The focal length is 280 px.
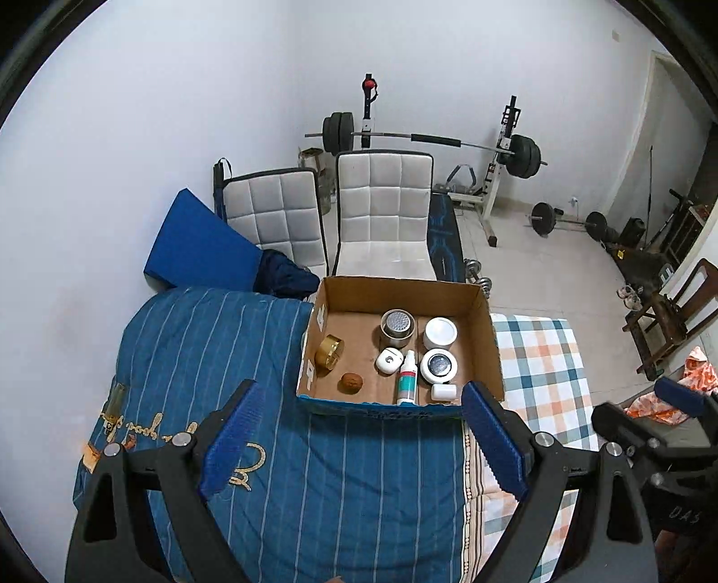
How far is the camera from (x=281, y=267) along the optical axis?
1032mm

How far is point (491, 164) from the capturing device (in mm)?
1754

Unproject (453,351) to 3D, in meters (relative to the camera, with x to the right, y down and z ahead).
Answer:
(0.198, 0.124, 0.548)

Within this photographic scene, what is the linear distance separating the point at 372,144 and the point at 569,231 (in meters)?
2.02

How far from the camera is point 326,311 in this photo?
1.967ft

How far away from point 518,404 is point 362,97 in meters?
2.05

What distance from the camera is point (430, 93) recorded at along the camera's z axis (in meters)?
1.58

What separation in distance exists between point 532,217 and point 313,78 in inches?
82.34

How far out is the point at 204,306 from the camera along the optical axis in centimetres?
60.0

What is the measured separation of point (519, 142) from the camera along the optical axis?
1.43 m

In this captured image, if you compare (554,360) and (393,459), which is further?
(554,360)

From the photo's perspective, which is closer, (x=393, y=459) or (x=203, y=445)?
(x=203, y=445)

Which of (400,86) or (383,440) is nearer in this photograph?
(383,440)

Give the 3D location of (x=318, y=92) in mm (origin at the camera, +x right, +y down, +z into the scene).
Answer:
(-297, -1461, 1637)

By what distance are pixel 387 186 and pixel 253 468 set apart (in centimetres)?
105.1

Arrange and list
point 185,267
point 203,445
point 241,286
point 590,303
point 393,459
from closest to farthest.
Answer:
point 203,445 < point 393,459 < point 185,267 < point 241,286 < point 590,303

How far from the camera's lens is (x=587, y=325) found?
1.42 m

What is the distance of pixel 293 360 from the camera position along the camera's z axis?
543mm

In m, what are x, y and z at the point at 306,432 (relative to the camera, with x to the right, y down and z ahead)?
(-0.096, 0.255, 0.451)

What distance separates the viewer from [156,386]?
0.46 metres

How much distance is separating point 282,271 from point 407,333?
2.107 ft

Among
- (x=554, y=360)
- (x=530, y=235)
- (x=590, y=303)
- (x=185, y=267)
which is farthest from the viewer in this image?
(x=530, y=235)

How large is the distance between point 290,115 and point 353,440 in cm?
182.3
